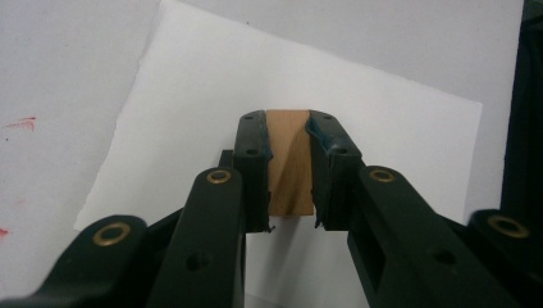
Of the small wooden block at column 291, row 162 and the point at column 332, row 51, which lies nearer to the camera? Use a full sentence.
Of the small wooden block at column 291, row 162 and the point at column 332, row 51, the shallower in depth is the small wooden block at column 291, row 162.
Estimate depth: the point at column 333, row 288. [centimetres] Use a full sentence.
The estimated depth of the point at column 333, row 288 from the camera is 10.5 centimetres.
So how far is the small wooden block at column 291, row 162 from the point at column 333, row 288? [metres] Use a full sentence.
A straight line from the small wooden block at column 291, row 162 to the point at column 333, row 288 would be 0.051 metres long.
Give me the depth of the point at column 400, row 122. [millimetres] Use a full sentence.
The estimated depth of the point at column 400, row 122 from the camera is 121 millimetres.
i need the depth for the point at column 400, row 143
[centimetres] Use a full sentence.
Looking through the camera, the point at column 400, row 143 is about 11.9 centimetres away.
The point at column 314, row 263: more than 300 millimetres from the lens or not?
no
